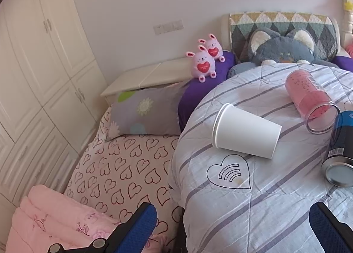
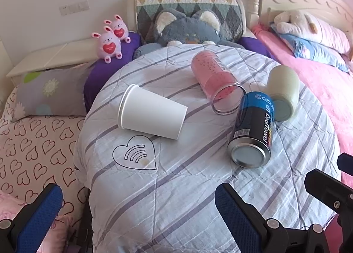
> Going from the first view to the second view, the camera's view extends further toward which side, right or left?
right
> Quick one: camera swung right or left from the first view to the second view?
right
